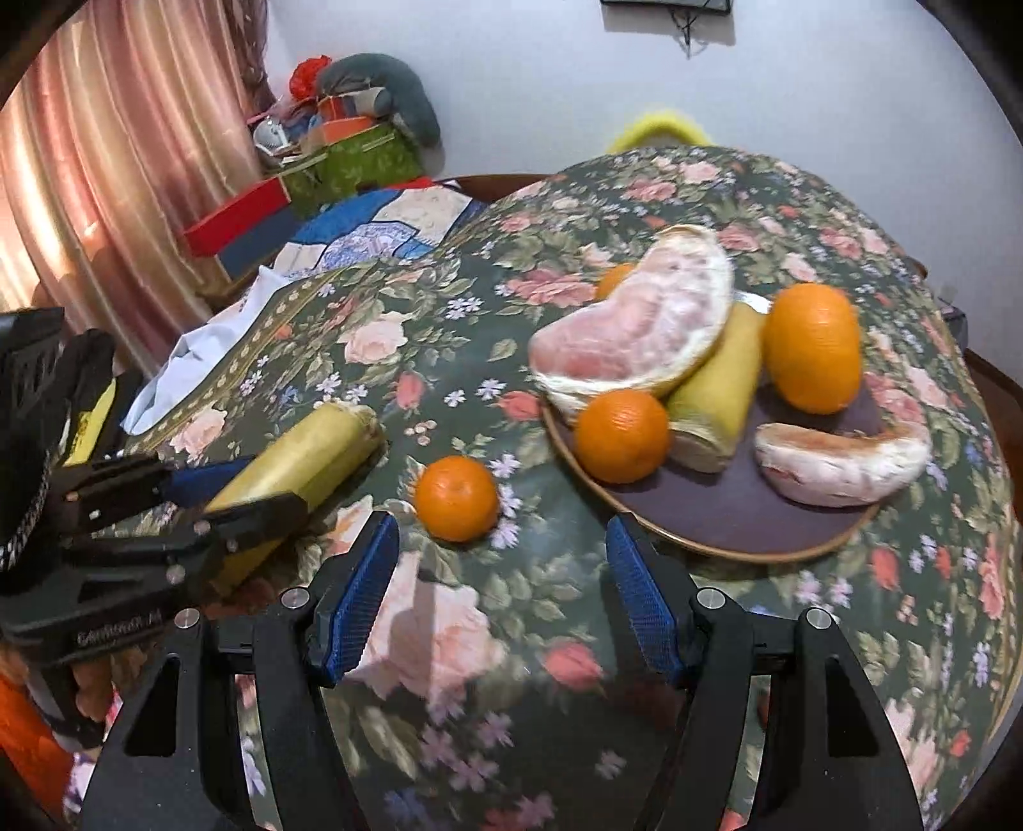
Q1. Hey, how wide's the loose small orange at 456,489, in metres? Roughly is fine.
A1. about 0.03 metres

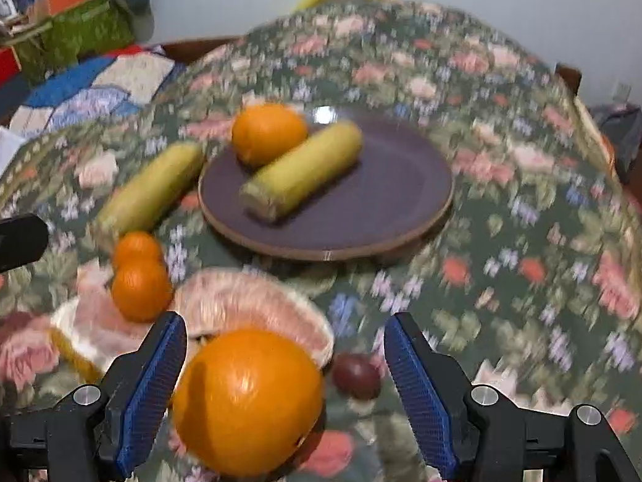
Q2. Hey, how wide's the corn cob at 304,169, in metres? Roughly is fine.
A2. about 0.04 metres

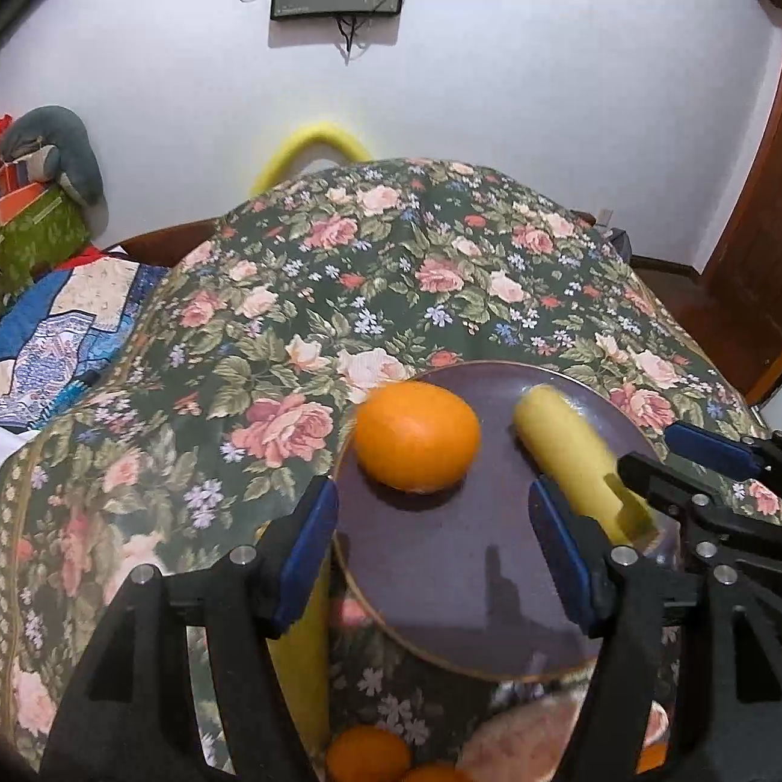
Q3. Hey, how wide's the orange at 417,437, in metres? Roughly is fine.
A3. about 0.06 metres

